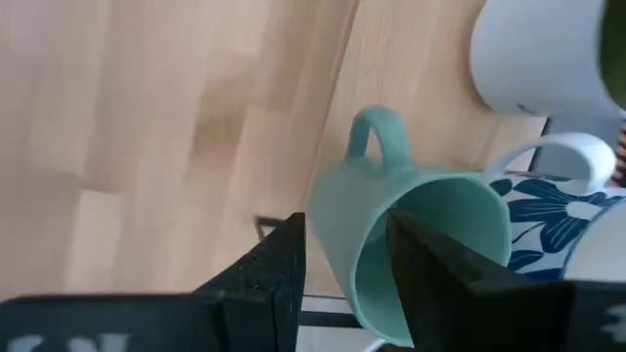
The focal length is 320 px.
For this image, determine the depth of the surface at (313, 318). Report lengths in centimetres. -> Its depth is about 21.9 cm.
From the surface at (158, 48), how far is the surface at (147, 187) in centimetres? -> That's roughly 14.3 cm.
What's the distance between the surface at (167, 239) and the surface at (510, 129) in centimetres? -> It comes to 36.0 cm.
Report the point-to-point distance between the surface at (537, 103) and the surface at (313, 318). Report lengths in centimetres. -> Around 20.8 cm, point to point.
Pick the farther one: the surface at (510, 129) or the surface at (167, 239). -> The surface at (167, 239), it's more distant.
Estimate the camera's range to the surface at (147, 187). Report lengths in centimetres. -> Close to 33.8 cm.
